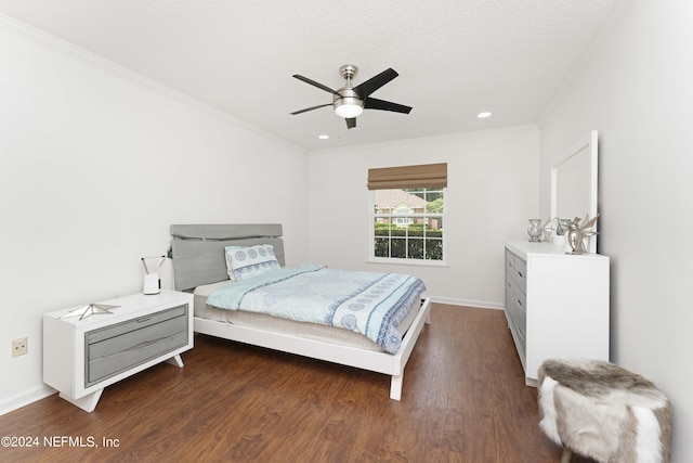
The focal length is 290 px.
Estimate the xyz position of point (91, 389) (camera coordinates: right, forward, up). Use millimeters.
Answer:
(-1640, 1857, -1017)

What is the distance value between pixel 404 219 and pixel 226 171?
2781 mm

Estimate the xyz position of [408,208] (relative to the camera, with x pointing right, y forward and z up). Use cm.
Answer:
(103, 475, 37)

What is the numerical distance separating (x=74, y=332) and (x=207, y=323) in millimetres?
1051

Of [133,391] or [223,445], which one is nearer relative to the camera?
[223,445]

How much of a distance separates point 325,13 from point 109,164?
2117mm

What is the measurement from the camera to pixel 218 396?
2061 mm

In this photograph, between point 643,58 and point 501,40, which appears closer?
point 643,58

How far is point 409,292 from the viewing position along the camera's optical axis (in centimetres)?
281

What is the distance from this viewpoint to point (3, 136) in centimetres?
189

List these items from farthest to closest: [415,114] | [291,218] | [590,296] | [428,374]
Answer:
1. [291,218]
2. [415,114]
3. [428,374]
4. [590,296]

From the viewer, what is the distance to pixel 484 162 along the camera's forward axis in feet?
13.6

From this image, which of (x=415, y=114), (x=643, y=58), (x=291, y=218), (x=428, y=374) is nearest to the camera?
(x=643, y=58)

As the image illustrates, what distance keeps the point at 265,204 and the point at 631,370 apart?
4.06 m

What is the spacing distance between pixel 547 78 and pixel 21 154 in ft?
13.7

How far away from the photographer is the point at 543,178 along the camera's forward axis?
3689 millimetres

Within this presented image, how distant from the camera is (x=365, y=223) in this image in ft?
16.3

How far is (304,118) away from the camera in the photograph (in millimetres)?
3676

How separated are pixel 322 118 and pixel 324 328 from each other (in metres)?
2.60

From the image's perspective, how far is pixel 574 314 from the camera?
6.42ft

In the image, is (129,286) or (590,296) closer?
(590,296)

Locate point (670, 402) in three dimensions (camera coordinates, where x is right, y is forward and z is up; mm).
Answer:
(1498, 1334, -790)

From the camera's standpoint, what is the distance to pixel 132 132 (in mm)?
2596
